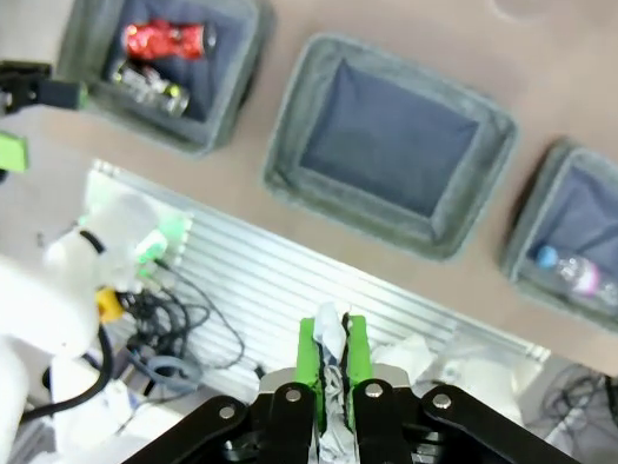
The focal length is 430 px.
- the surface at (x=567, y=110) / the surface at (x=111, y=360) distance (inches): 32.1
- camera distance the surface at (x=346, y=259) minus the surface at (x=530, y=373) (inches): -6.7
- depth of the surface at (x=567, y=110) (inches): 20.4
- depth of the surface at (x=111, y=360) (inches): 25.8
